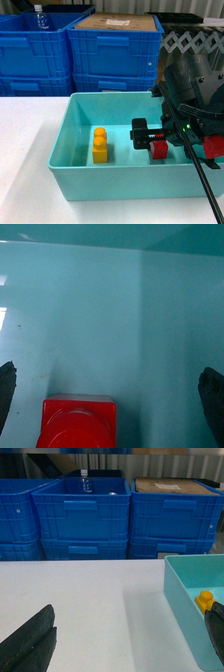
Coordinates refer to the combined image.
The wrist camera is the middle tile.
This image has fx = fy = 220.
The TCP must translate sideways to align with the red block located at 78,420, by 1 centimetre to the left.
